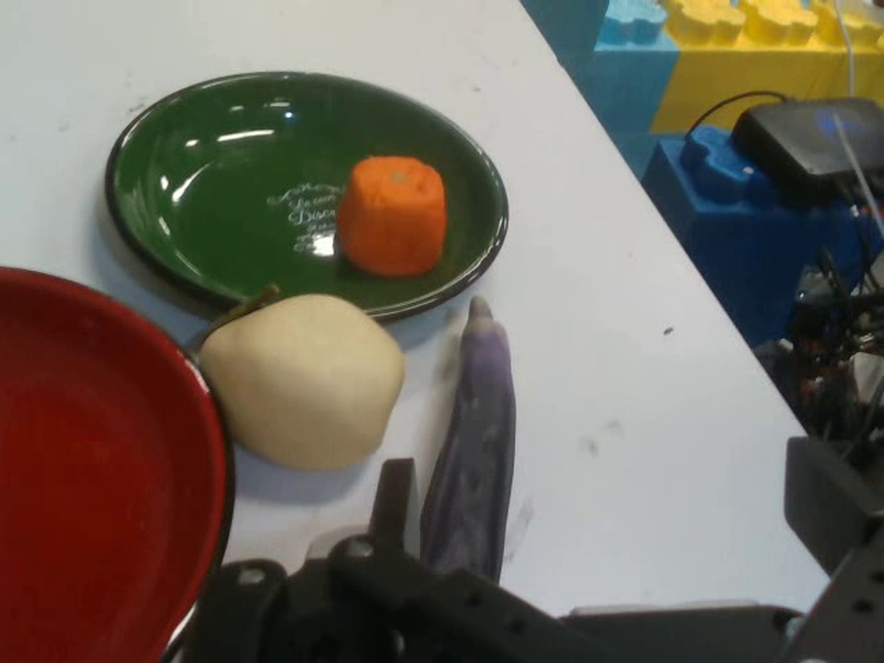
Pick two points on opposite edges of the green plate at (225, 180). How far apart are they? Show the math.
Real size ≈ 22.0 cm
Edges: (107, 175), (506, 210)
Apparent size = √((506 − 107)² + (210 − 175)²) = 401 px
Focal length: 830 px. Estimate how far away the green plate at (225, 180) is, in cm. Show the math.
Distance = focal length × real size / apparent size = 830 × 22.0 / 401 = 45.5 cm
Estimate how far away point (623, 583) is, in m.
0.38
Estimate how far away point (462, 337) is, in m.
0.43
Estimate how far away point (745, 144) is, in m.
1.05
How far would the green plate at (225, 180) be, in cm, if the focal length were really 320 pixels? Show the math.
Distance = focal length × real size / apparent size = 320 × 22.0 / 401 = 17.6 cm
